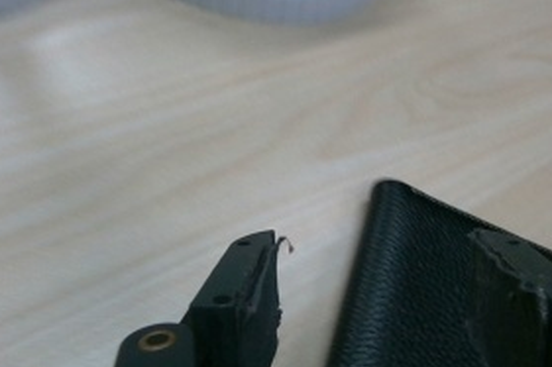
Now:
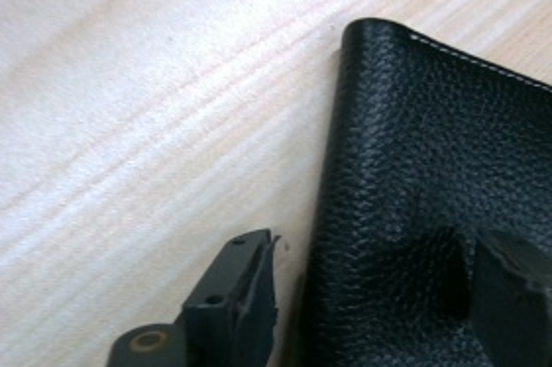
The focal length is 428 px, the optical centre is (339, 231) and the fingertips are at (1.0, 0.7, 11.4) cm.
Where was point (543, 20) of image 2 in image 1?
[502, 201]
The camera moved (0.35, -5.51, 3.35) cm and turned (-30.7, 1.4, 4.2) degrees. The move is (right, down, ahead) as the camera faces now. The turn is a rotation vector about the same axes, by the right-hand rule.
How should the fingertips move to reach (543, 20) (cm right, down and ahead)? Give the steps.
Same point in image 1: (502, 201)
Lens distortion: small
Corrected for the turn = (502, 201) rotated by (30.7, -1.4, -4.2) degrees = (512, -79)
Parallax in y = -79 − 20 = -99 px
Pixels from centre = -79 − 231 = -310 px
Depth = (focal length × move down − pixels from centre × move ahead) ÷ parallax = (428 × (-5.51) − (-310) × 3.35) ÷ (-99) = (-2358.28 − (-1038.5)) ÷ (-99) = -1319.78 ÷ (-99) = 13.3 cm
Right of the camera = (x − centre x) × depth ÷ focal length = (543 − 339) × 13.3 ÷ 428 = 6.3 cm
Down from the camera = (y − centre y) × depth ÷ focal length = (20 − 231) × 13.3 ÷ 428 = -6.6 cm
Offset = (right, down, depth) − fingertips = (6.3, -6.6, 13.3) − (1.0, 0.7, 11.4) = (5.3, -7.3, 1.9) cm
Between the fingers? no
